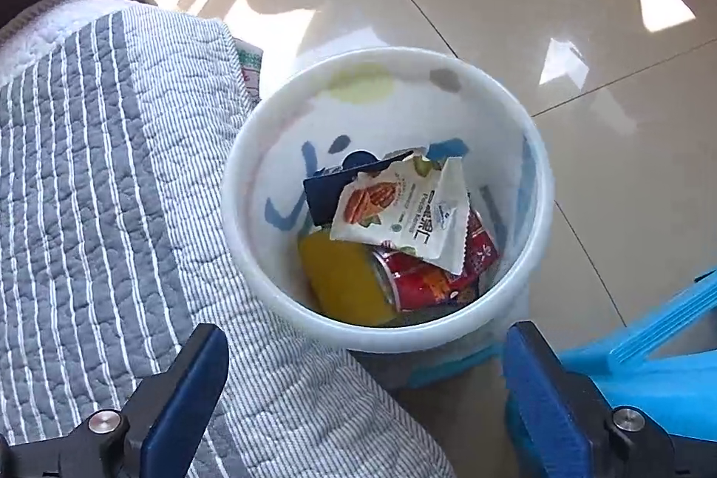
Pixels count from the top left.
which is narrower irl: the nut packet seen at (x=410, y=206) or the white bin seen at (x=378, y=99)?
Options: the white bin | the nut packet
the nut packet
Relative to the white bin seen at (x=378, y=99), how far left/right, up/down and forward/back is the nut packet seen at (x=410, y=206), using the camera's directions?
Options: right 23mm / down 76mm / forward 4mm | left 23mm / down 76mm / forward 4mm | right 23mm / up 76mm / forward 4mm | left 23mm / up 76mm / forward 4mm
right 23mm / down 76mm / forward 4mm
